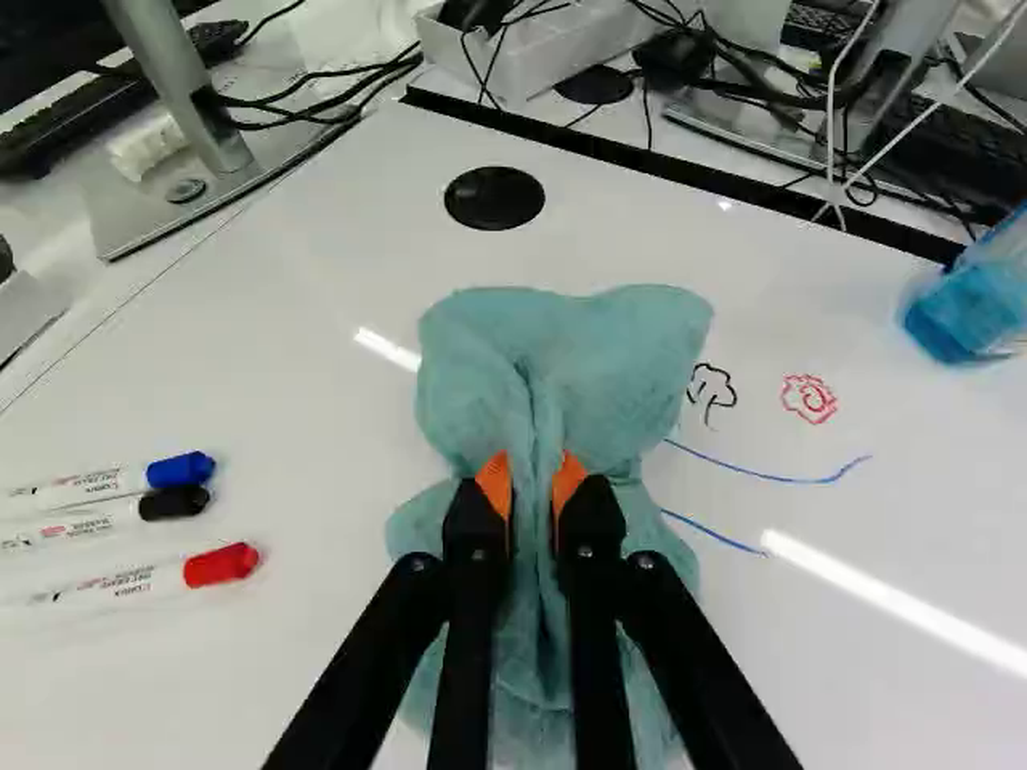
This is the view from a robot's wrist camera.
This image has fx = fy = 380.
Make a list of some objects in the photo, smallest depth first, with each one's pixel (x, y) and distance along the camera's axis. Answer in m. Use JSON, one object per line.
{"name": "red marker", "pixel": [235, 562], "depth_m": 0.185}
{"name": "silver monitor stand", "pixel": [909, 29], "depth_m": 0.265}
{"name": "black power adapter", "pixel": [671, 60], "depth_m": 0.400}
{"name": "silver monitor stand", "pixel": [219, 166], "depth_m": 0.417}
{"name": "black keyboard", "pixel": [811, 28], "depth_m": 0.477}

